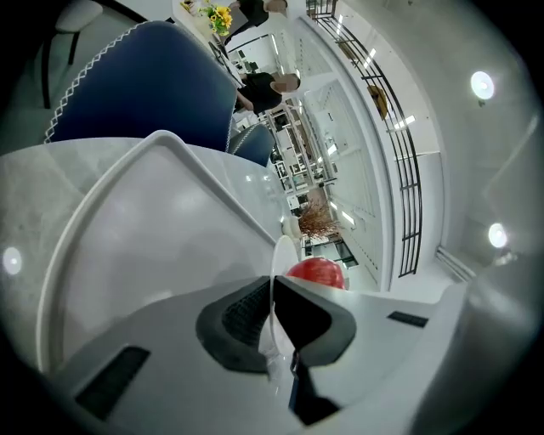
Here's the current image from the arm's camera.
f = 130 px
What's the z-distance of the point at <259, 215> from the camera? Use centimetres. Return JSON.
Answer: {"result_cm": 39.0}
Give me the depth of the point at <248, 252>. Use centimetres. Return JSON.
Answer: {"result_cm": 24.5}
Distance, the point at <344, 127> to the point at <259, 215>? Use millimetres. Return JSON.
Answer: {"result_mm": 4038}
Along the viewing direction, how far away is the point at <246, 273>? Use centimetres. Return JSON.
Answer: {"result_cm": 21.7}
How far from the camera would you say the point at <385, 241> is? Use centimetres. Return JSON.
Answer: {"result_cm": 228.8}
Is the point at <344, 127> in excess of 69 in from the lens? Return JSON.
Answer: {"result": true}
